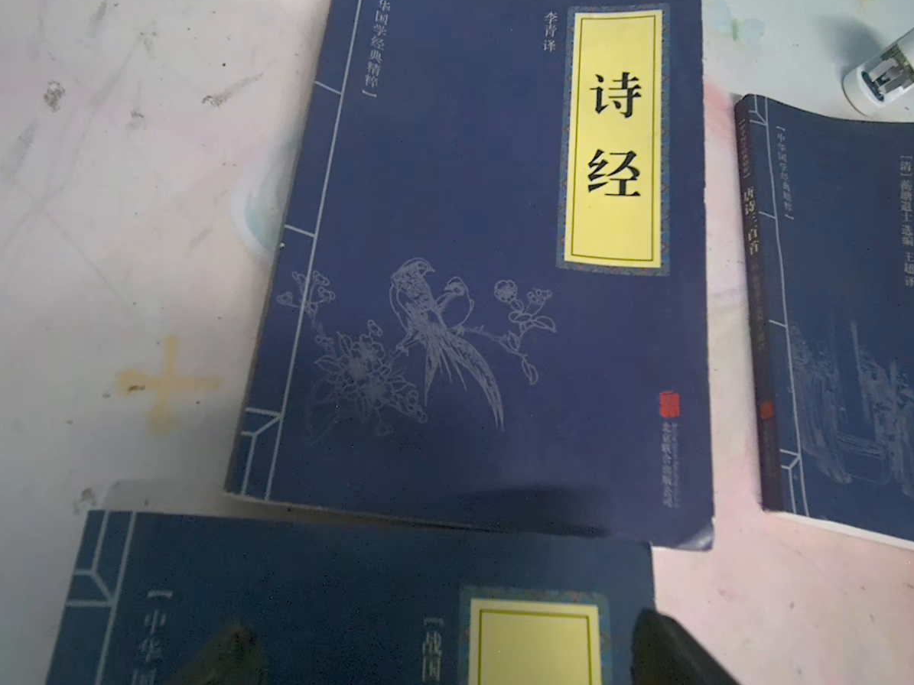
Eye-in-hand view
sideways offset of the cover located at (481, 375) from fingertips (centimetres)	right: 1
Own-frame vertical end effector shift toward the cover located at (481, 375)	up
estimated depth of the cover located at (481, 375) (centimetres)	15
